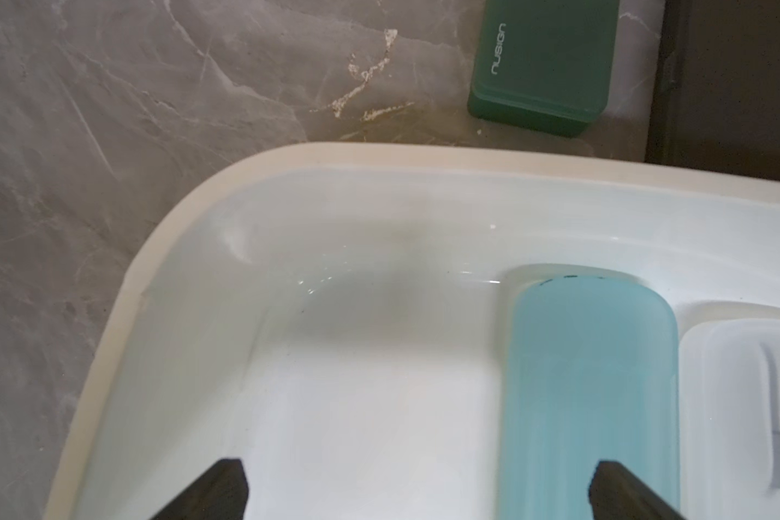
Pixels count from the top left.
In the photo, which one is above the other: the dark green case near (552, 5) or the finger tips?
the dark green case near (552, 5)

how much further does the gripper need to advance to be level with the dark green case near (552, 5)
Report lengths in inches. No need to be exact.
7 in

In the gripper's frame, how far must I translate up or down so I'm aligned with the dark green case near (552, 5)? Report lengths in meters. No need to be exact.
up 0.12 m

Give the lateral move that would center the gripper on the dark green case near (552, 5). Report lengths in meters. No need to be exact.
right 0.07 m

